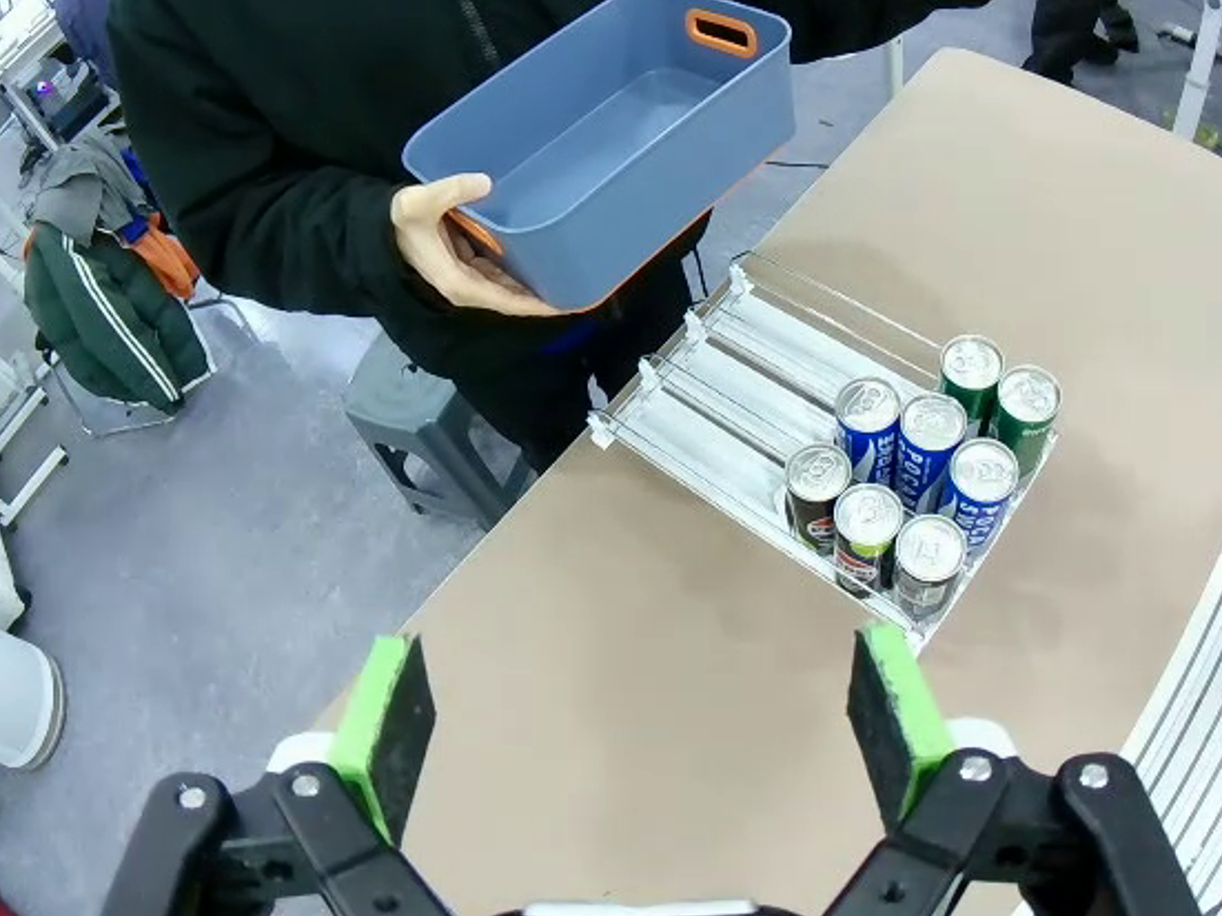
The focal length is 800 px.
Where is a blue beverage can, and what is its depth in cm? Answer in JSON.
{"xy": [868, 402], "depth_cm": 60.0}
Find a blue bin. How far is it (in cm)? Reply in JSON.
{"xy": [611, 134], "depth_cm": 67.4}
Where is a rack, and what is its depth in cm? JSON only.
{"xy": [739, 391], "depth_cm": 79.1}
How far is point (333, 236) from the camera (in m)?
0.594
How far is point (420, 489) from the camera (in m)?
1.795
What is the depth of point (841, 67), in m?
2.372
